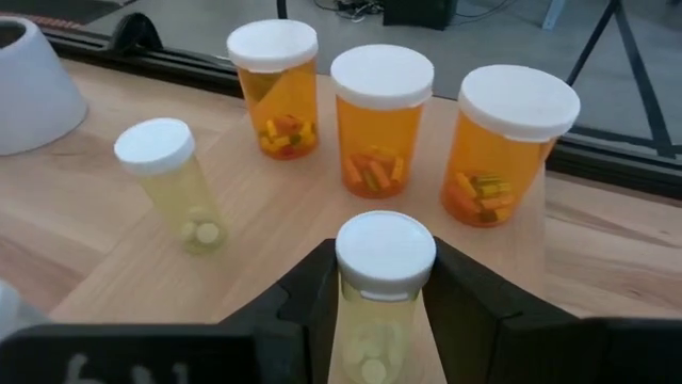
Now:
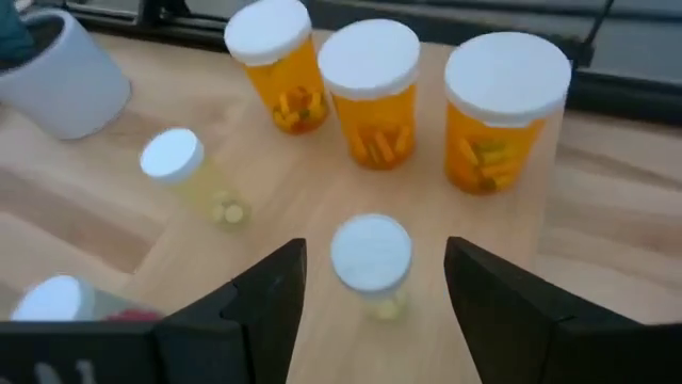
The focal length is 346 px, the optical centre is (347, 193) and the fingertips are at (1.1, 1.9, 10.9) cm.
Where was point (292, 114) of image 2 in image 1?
[281, 138]
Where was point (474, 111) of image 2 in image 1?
[493, 122]
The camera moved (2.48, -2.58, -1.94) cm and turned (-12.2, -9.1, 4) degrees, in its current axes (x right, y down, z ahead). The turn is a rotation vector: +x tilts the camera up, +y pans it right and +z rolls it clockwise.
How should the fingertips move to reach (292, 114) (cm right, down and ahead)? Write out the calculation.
Match in image 1: (281, 138)
Lens distortion: small
With the camera's turn undone = (281, 138) rotated by (12.2, 9.1, -4) degrees = (328, 63)
Parallax in y = 63 - 114 = -51 px
Pixels from centre = 63 - 193 = -130 px
Depth = (focal length * move down - pixels from centre * move ahead) / parallax = (346 * (-2.58) - (-130) * (-1.94)) / (-51) = (-892.68 - 252.2) / (-51) = -1144.88 / (-51) = 22.4 cm
Right of the camera = (x - centre x) * depth / focal length = (292 - 347) * 22.4 / 346 = -3.6 cm
Down from the camera = (y - centre y) * depth / focal length = (114 - 193) * 22.4 / 346 = -5.1 cm
Offset = (right, down, depth) - fingertips = (-3.6, -5.1, 22.4) - (1.1, 1.9, 10.9) = (-4.7, -7.0, 11.5) cm
Between the fingers? no
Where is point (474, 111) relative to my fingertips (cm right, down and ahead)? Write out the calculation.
Match in image 1: (493, 122)
Lens distortion: small
With the camera's turn undone = (493, 122) rotated by (12.2, 9.1, -4) degrees = (569, 16)
Parallax in x = 569 - 474 = 95 px
Pixels from centre = 569 - 347 = 222 px
Depth = (focal length * move right - pixels from centre * move ahead) / parallax = (346 * 2.48 - 222 * (-1.94)) / 95 = (858.08 - (-430.68)) / 95 = 1288.76 / 95 = 13.6 cm
Right of the camera = (x - centre x) * depth / focal length = (474 - 347) * 13.6 / 346 = 5.0 cm
Down from the camera = (y - centre y) * depth / focal length = (111 - 193) * 13.6 / 346 = -3.2 cm
Offset = (right, down, depth) - fingertips = (5.0, -3.2, 13.6) - (1.1, 1.9, 10.9) = (3.9, -5.1, 2.7) cm
Between the fingers? no
